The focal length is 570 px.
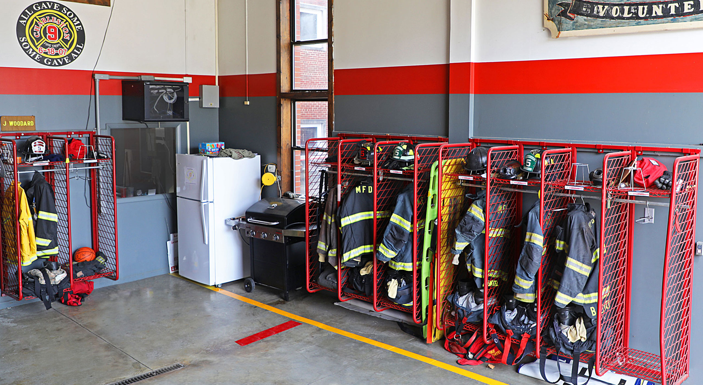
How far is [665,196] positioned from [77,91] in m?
5.41

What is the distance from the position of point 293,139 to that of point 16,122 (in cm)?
274

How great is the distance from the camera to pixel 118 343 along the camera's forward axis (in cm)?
468

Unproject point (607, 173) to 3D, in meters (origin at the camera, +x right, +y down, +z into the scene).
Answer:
(1.69, -0.13, 3.77)

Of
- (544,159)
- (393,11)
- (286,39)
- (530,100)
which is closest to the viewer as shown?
(544,159)

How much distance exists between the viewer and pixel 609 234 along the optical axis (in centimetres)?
399

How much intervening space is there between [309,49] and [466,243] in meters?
3.12

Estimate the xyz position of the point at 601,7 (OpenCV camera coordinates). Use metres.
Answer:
(1.75, -1.29, 3.99)

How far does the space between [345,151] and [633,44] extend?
260 cm

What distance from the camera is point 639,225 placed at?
396cm

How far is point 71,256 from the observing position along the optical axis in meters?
5.43

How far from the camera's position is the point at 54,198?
18.0 feet

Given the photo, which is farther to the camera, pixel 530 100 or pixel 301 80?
pixel 301 80

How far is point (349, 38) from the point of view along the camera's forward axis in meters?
5.62

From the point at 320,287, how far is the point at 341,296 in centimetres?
33

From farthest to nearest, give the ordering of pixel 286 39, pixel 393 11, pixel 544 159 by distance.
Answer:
pixel 286 39 > pixel 393 11 > pixel 544 159

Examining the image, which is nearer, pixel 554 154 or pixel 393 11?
pixel 554 154

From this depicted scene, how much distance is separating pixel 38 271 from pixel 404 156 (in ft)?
11.6

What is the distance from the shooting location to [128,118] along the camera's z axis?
6156 millimetres

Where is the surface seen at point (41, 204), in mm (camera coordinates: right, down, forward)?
(-2794, 105, 5137)

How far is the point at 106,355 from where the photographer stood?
4.43m

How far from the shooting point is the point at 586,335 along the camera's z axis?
3826mm
